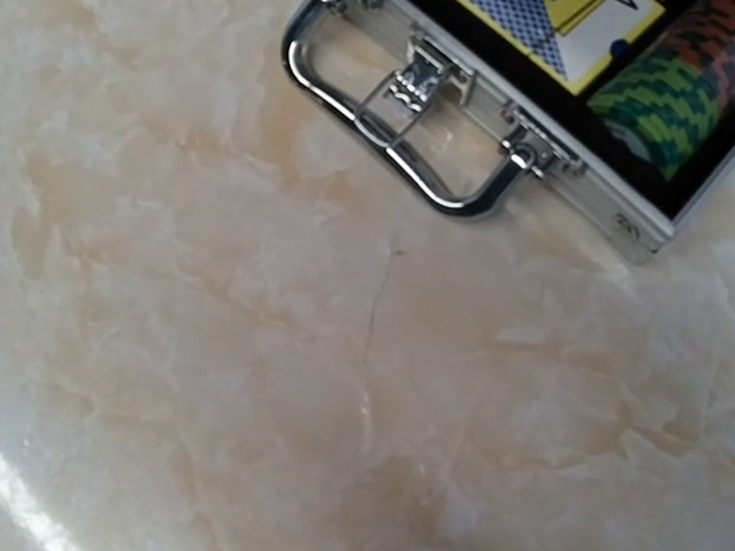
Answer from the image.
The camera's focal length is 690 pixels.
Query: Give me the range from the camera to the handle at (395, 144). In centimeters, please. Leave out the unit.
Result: 24.0
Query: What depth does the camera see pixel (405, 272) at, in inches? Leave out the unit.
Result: 9.5
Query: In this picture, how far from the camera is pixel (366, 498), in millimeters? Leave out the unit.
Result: 216
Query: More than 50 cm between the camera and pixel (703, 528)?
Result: nope
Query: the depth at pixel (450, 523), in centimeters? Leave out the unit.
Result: 21.5
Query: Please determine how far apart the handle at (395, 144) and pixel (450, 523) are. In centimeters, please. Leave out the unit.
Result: 12.9
